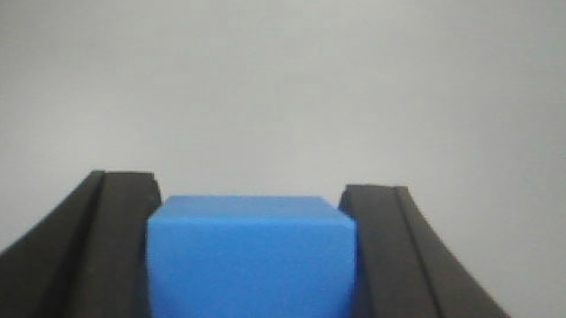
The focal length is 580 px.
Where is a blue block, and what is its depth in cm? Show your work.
Location: (250, 274)
Edges: (151, 299), (350, 299)
Size in the image = 350 − 151 = 199 px
Actual size ≈ 3.1 cm
Depth = focal length × actual size / size in the image = 580 × 3.1 / 199 = 9.0 cm
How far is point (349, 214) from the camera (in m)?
0.099
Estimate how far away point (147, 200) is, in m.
0.099
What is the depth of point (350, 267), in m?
0.090
